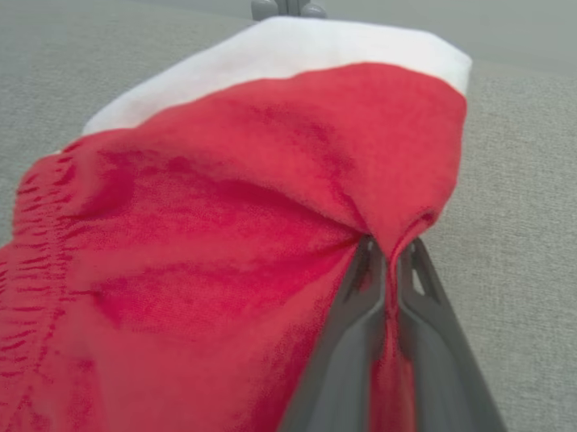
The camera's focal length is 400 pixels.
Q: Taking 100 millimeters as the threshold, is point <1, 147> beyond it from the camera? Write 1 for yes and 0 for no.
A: 1
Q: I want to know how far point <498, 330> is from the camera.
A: I'd say 163 millimeters.
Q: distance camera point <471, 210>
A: That's 199 millimeters.
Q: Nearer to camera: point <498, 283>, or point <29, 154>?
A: Point <498, 283>, it seems.
